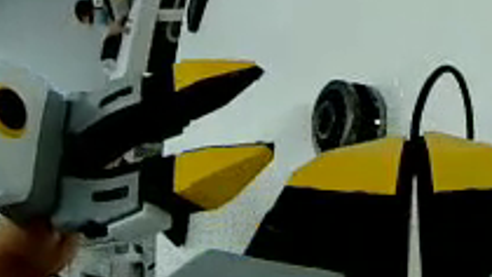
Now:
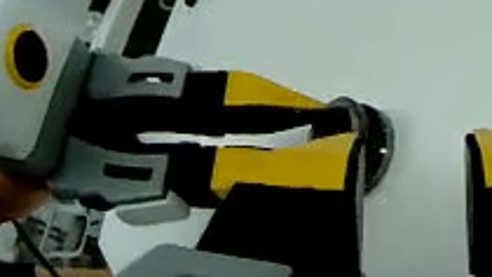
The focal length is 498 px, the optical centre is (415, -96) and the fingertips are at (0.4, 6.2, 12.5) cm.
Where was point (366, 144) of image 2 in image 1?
[363, 121]
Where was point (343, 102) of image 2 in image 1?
[335, 84]
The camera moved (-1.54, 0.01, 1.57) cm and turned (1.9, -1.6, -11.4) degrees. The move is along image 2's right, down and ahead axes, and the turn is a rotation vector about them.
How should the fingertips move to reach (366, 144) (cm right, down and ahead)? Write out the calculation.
In image 1: (363, 121)
Lens distortion: too large to triangulate
Depth ≈ 18.6 cm
Right of the camera ≈ -2.0 cm
Down from the camera ≈ 9.8 cm
From the fingertips = (right, down, depth) - fingertips = (-2.0, 9.8, 18.6) - (0.4, 6.2, 12.5) = (-2.4, 3.6, 6.1) cm
Would the fingertips close on that exact spot? no
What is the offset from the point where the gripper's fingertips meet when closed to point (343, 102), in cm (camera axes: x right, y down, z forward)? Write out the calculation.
In image 1: (335, 84)
Lens distortion: too large to triangulate
Depth ≈ 20.1 cm
Right of the camera ≈ -3.1 cm
Down from the camera ≈ 8.5 cm
From the fingertips = (right, down, depth) - fingertips = (-3.1, 8.5, 20.1) - (0.4, 6.2, 12.5) = (-3.5, 2.3, 7.6) cm
Would the fingertips close on that exact spot? no
